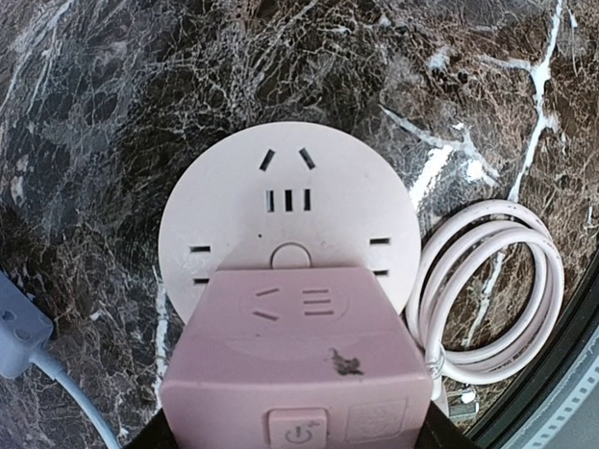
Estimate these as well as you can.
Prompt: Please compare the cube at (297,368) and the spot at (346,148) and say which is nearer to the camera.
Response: the cube at (297,368)

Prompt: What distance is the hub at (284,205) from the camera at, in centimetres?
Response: 11.2 cm

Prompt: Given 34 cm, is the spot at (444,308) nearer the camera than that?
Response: yes

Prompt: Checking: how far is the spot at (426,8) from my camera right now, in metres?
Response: 0.125 m

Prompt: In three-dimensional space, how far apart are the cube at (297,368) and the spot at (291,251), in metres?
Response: 0.056 m

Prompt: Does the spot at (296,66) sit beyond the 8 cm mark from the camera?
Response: yes

